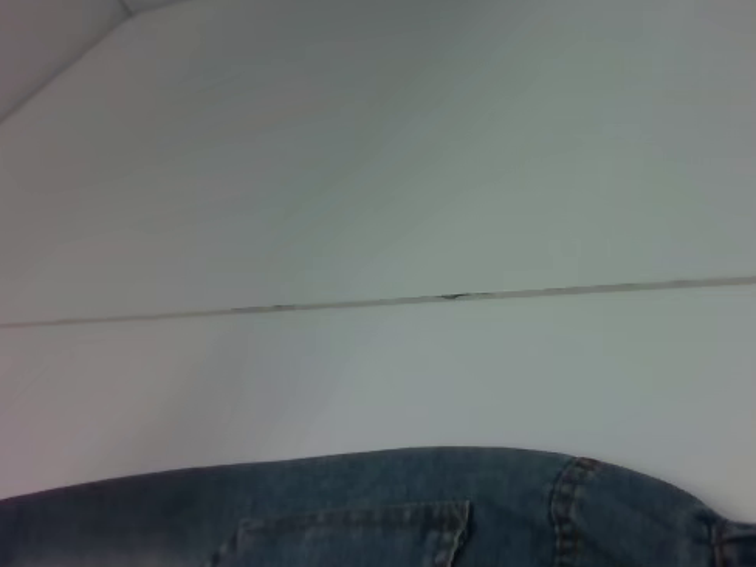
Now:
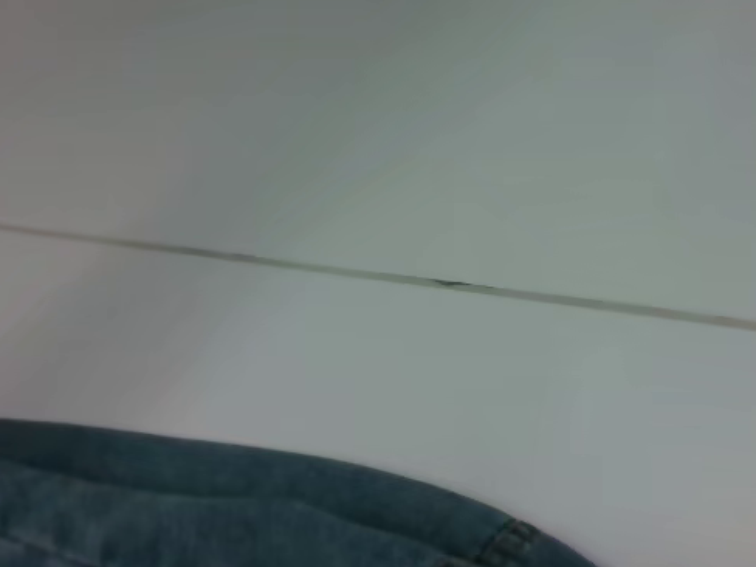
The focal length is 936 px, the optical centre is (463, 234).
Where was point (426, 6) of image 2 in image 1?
[419, 76]
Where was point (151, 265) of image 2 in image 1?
[207, 328]
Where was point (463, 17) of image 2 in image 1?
[451, 79]
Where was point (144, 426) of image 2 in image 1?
[214, 452]
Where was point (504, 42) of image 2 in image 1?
[486, 93]
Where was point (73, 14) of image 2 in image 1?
[123, 140]
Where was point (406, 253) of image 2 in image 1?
[415, 278]
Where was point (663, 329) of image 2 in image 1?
[630, 298]
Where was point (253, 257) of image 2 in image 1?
[290, 306]
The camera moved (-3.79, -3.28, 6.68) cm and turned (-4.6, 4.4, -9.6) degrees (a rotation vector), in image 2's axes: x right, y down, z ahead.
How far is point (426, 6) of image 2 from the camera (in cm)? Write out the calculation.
In image 1: (419, 76)
Lens distortion: small
Without the rotation = (419, 76) rotated by (4.6, -4.4, 9.6) degrees = (380, -15)
Disparity in x = 380 - 426 = -46 px
Pixels from centre = 380 - 463 = -83 px
Depth = (focal length * move right - pixels from centre * move ahead) / disparity = (936 * (-3.79) - (-83) * 6.68) / (-46) = (-3547.44 - (-554.44)) / (-46) = -2993 / (-46) = 65.1 cm
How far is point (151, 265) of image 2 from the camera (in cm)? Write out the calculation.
In image 1: (207, 328)
Lens distortion: small
Without the rotation = (207, 328) rotated by (4.6, -4.4, 9.6) degrees = (123, 203)
Disparity in y = 203 - 265 = -62 px
Pixels from centre = 203 - 234 = -31 px
Depth = (focal length * move down - pixels from centre * move ahead) / disparity = (936 * (-3.28) - (-31) * 6.68) / (-62) = (-3070.08 - (-207.08)) / (-62) = -2863 / (-62) = 46.2 cm
